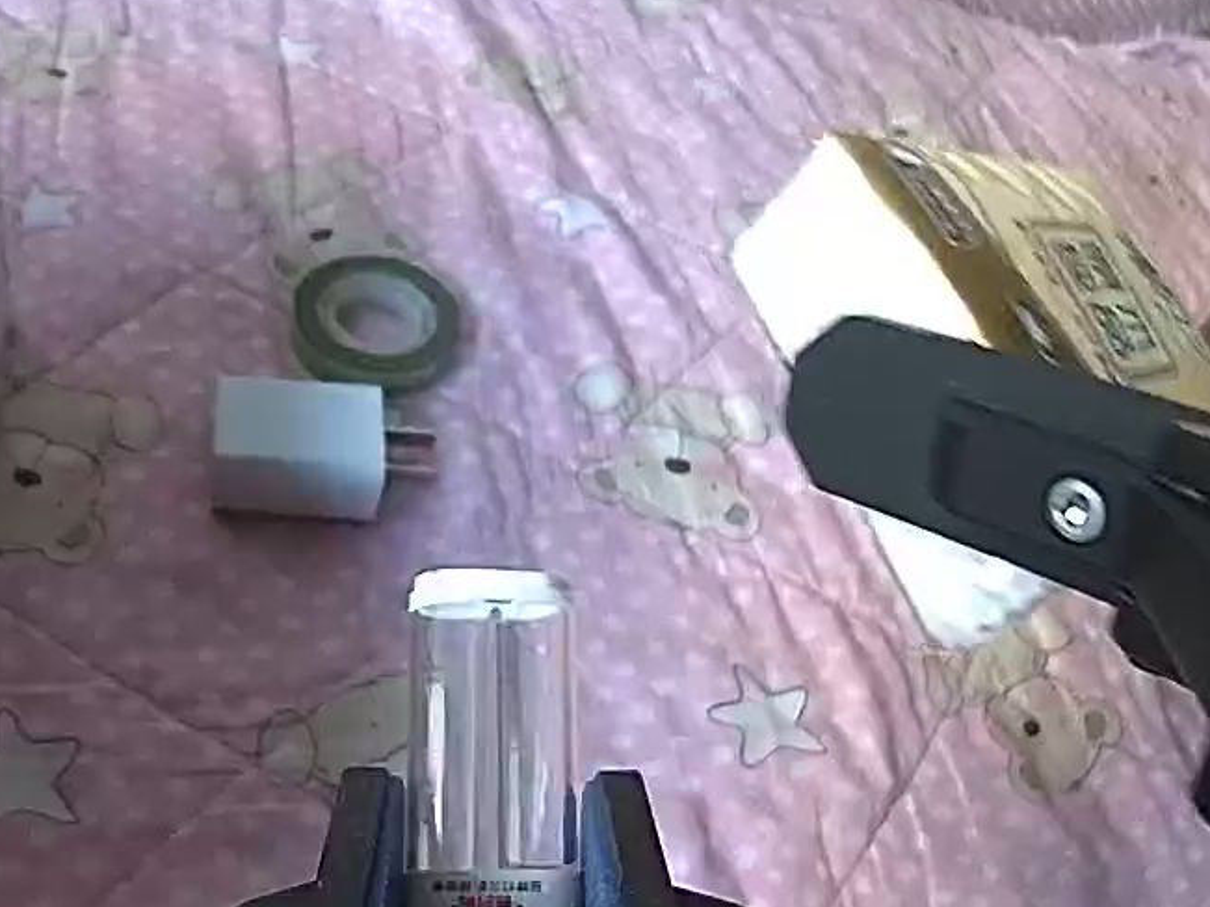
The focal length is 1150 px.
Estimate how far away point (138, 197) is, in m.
0.344
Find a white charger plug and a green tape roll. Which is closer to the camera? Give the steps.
White charger plug: pixel (303, 452), depth ≈ 27.3 cm
Green tape roll: pixel (381, 318), depth ≈ 32.6 cm
Compare the depths: 27.3 < 32.6
Closer to the camera: white charger plug
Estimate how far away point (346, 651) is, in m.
0.265
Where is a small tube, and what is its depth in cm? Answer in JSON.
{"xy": [493, 709], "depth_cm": 12.1}
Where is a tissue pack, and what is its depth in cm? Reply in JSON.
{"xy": [982, 244], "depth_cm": 11.3}
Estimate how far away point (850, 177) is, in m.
0.114
